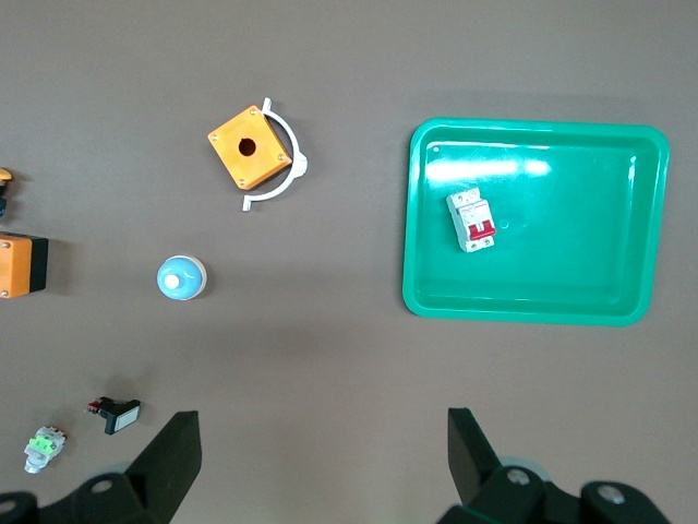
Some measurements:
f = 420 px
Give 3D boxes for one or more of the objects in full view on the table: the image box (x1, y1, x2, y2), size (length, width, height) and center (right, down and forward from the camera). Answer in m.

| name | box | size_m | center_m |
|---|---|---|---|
| blue round button | [157, 255, 207, 300] | [0.057, 0.056, 0.040] | [-0.228, 0.022, 0.586] |

